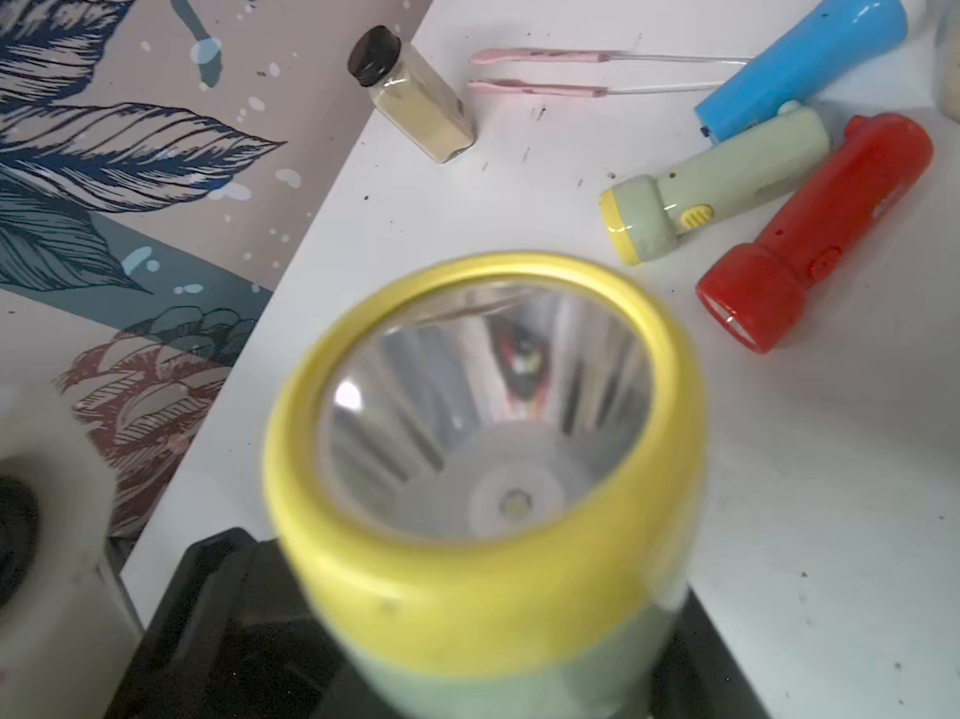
### If this photo were flipped horizontally, left to right, would the red flashlight be on the left or right side of the spice jar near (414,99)?
left

### The red flashlight never gets reached by a sideways scan starting at the image centre if the scan goes which way, right or left?
left

